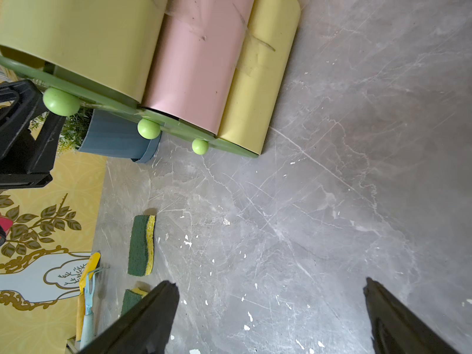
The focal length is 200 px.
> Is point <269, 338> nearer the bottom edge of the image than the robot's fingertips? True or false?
true
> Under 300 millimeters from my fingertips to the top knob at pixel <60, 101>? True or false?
true
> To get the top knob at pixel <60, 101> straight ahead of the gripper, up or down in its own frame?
up
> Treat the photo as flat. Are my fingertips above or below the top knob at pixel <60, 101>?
below
